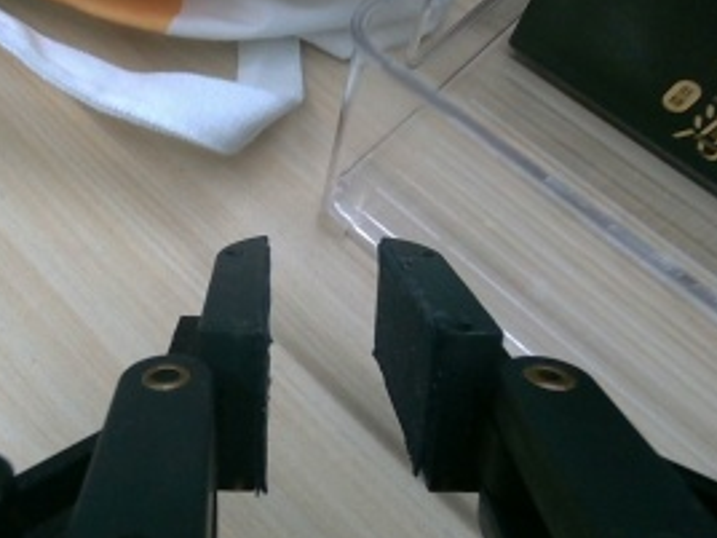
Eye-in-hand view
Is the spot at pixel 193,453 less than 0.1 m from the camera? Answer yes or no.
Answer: Yes.
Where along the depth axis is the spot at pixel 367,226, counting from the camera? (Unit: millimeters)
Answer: The depth is 189 mm.
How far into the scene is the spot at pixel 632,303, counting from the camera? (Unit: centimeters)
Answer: Roughly 19 cm from the viewpoint.
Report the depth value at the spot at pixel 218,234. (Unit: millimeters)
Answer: 180 mm or so.
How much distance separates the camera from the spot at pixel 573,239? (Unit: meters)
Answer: About 0.20 m.
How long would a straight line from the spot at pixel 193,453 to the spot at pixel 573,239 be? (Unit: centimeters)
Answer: 17 cm
